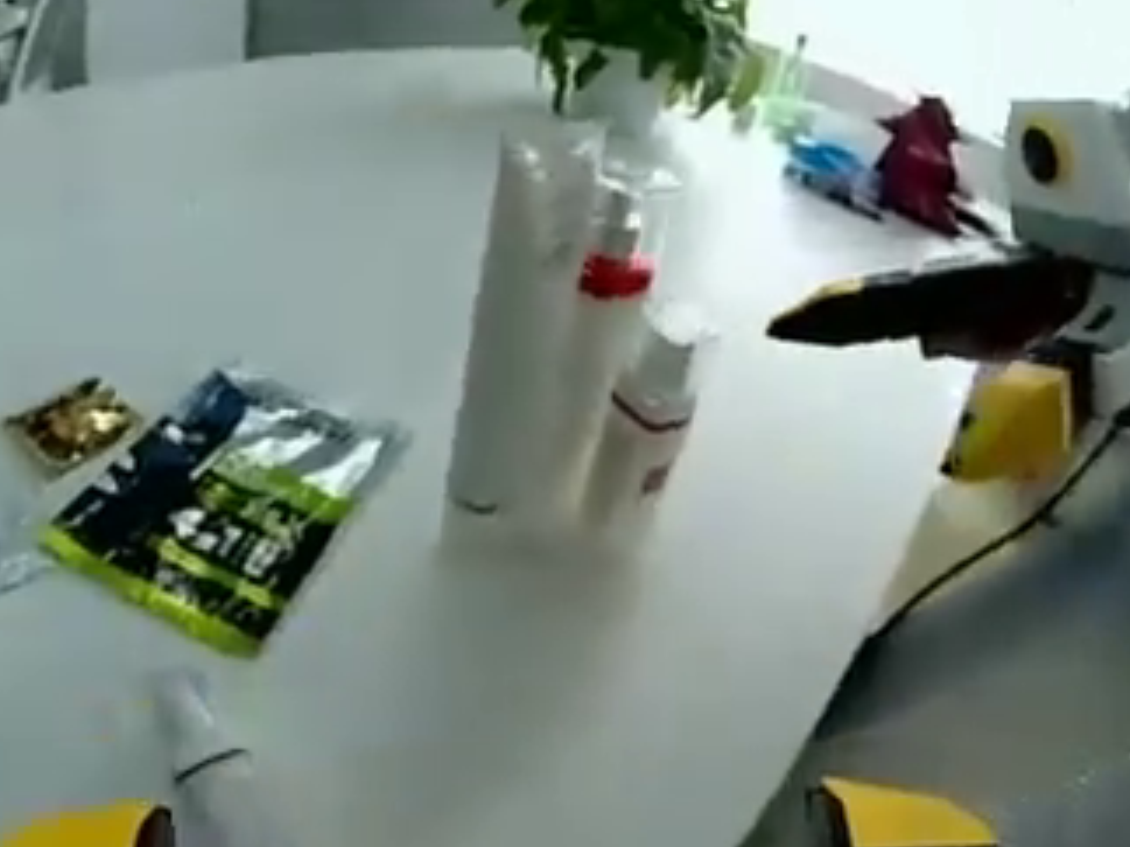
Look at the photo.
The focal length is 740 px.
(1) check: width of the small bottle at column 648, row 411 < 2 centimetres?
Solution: no
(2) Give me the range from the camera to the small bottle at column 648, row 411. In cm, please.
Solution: approximately 28.2 centimetres
